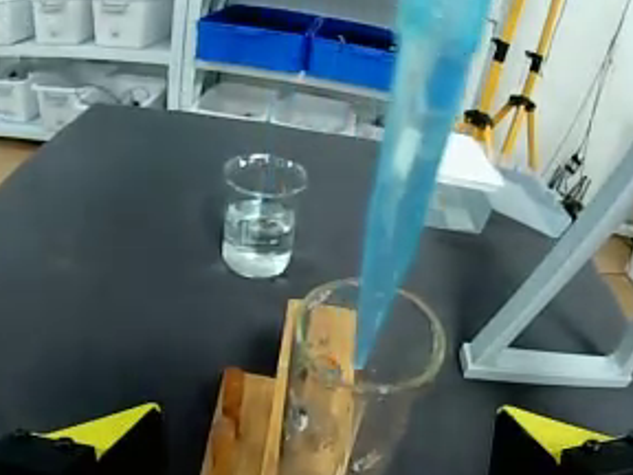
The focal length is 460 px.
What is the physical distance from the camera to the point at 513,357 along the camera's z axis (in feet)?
1.071

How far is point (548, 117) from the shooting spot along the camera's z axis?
2230mm

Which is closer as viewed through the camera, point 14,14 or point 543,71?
point 14,14

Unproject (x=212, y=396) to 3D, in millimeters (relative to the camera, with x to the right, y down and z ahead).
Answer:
(-67, 100, 276)

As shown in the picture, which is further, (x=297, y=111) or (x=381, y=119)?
(x=381, y=119)

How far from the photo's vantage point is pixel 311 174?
542mm

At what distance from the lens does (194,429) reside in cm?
25.5

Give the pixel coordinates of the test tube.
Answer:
[335,465]

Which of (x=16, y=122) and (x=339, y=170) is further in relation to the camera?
(x=16, y=122)

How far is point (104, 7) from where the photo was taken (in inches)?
61.12

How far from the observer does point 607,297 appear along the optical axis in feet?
1.416

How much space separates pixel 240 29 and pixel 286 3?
0.652 metres

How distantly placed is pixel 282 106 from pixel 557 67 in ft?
4.700

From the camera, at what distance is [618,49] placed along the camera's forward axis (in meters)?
1.967

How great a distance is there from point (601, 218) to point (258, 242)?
0.805 feet

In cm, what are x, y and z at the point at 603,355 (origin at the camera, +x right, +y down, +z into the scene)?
(26.4, 10.7, 35.9)

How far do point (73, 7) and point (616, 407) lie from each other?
208.1 centimetres

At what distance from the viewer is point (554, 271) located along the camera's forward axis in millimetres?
266
